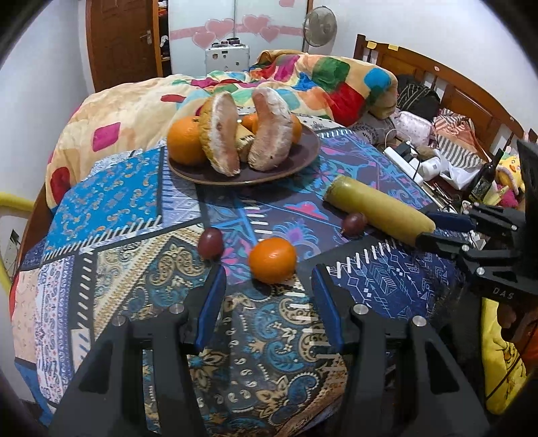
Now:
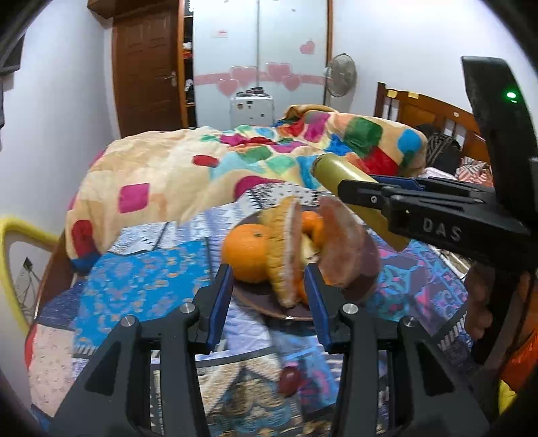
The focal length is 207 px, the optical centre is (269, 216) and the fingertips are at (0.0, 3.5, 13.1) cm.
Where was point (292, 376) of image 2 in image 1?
[212, 237]
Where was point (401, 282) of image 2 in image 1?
[347, 174]
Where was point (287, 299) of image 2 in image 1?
[219, 166]
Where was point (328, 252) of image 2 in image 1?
[260, 132]
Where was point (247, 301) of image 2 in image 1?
[183, 176]
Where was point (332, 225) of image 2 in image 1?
[262, 108]
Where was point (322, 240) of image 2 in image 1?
[257, 127]
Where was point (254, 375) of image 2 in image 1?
[181, 243]
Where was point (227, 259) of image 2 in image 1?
[169, 149]
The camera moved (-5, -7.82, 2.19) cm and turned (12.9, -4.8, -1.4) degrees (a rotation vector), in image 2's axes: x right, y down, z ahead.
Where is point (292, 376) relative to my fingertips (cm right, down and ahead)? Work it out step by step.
Match in image 1: (212, 237)
Lens distortion: too large to triangulate
Estimated depth: about 12.6 cm
Right of the camera: about 1.8 cm
Down from the camera: about 12.5 cm
Offset = (right, down, depth) - fingertips = (1.8, 12.5, 12.6) - (0.0, 3.5, 13.1) = (1.8, 9.0, -0.5) cm
Between the fingers? no
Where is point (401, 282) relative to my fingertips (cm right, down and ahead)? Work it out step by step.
Match in image 1: (347, 174)
Lens distortion: too large to triangulate
Estimated depth: about 21.1 cm
Right of the camera: about 16.6 cm
Down from the camera: about 8.2 cm
Offset = (right, down, depth) - fingertips = (16.6, 8.2, 21.1) - (0.0, 3.5, 13.1) = (16.6, 4.7, 8.0) cm
Between the fingers? no
